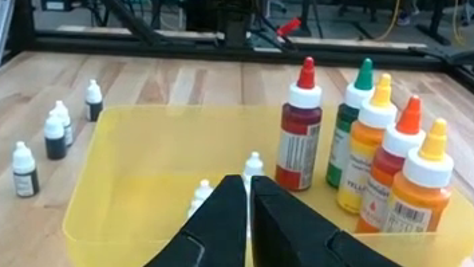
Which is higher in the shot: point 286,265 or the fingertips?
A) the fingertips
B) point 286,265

A

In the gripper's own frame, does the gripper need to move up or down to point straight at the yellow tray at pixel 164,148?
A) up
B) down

B

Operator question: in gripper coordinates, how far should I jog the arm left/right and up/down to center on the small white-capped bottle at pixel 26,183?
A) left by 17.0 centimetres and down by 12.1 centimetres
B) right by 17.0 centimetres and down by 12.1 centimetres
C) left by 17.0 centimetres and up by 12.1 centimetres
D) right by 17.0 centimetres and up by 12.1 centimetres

A

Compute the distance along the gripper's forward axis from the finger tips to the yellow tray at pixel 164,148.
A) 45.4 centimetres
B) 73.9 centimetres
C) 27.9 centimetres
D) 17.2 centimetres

C

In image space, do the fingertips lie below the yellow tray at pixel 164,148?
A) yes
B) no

A

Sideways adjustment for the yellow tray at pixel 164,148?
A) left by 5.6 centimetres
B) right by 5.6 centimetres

A

